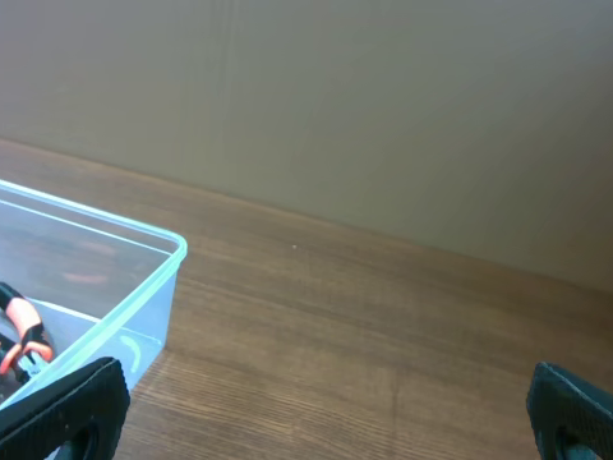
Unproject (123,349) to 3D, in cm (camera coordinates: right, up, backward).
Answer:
(-11.1, -7.2, -25.6)

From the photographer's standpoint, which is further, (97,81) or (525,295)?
(97,81)

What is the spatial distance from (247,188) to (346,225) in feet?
0.539

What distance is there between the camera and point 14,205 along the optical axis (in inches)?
13.15

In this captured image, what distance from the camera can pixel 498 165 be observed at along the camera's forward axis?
1.877ft

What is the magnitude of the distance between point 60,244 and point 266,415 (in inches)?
8.28

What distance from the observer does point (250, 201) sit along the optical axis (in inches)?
25.43

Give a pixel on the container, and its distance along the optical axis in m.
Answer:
(166, 274), 0.272 m

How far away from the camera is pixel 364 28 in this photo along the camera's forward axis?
0.526 meters

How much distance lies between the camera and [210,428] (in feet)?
0.948

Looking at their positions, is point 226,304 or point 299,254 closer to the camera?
point 226,304

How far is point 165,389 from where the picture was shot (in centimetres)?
31.1

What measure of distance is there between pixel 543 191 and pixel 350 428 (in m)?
0.456

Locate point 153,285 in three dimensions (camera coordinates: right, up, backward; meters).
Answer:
(-0.093, -0.034, -0.258)

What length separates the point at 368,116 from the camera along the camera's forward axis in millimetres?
572

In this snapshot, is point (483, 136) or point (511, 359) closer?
point (511, 359)

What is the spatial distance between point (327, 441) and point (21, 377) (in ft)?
0.686

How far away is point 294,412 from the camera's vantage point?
0.314 meters
